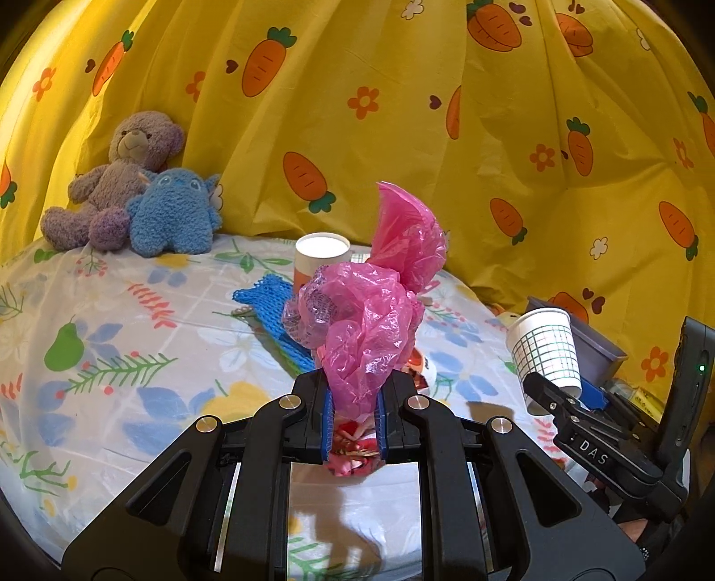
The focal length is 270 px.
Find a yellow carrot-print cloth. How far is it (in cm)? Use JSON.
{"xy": [552, 130], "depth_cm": 49.3}
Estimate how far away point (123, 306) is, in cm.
25.2
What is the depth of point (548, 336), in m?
0.18
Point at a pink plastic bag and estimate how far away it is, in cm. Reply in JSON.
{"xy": [361, 313], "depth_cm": 10.1}
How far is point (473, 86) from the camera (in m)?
0.52
